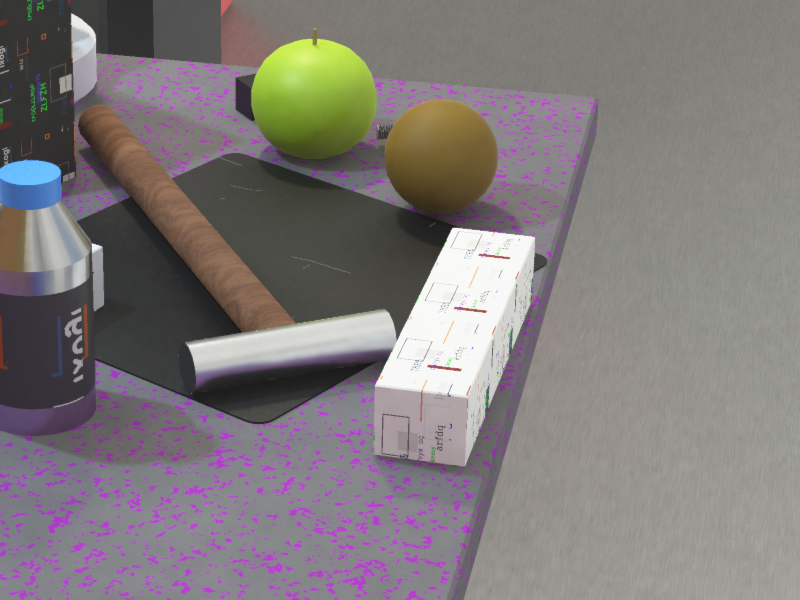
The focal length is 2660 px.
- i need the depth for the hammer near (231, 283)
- 1.42 m from the camera.
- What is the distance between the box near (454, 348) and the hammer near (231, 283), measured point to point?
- Around 0.16 m, point to point.
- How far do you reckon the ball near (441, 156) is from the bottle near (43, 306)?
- My estimate is 0.32 m.
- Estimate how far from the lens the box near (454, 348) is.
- Close to 1.32 m.
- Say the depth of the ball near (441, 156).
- I'd estimate 1.52 m.
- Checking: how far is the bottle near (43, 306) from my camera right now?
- The camera is 1.28 m from the bottle near (43, 306).
